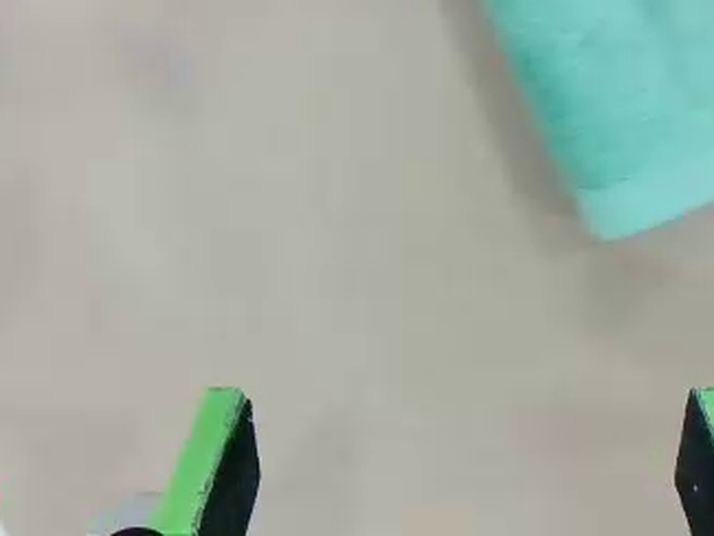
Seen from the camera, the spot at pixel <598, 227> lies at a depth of 26.8 cm.
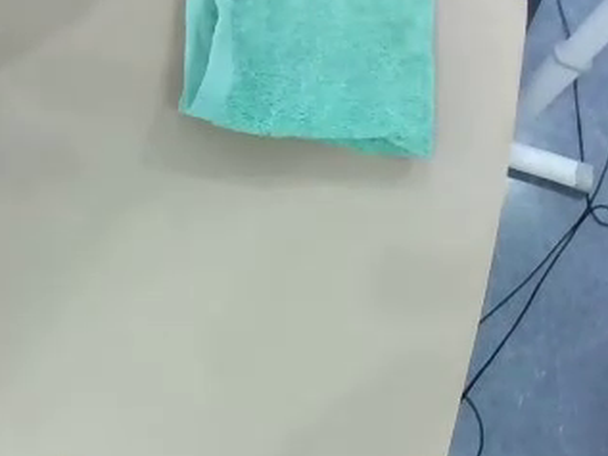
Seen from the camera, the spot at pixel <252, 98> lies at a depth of 46.4 cm.
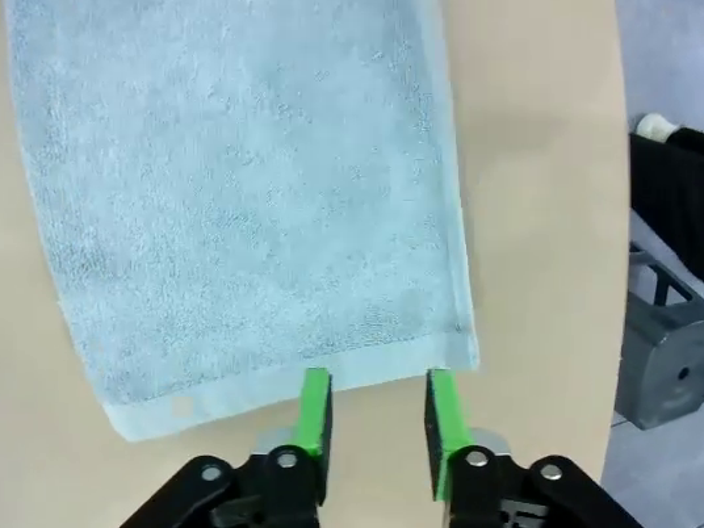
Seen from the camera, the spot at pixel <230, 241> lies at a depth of 19.1 cm.
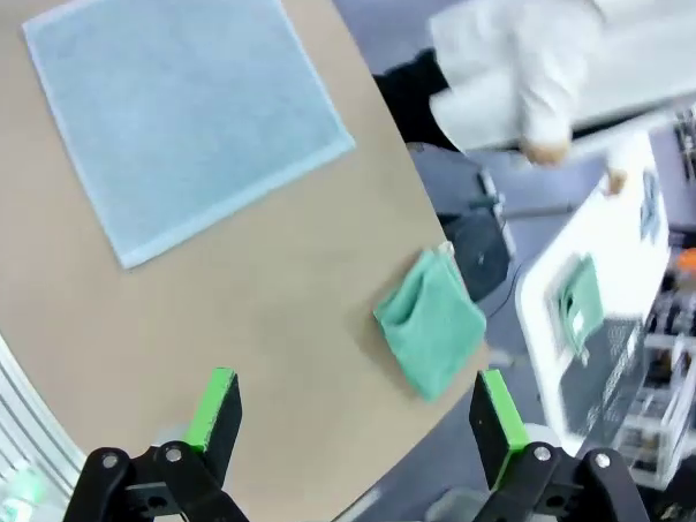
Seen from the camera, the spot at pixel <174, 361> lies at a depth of 43.4 cm.
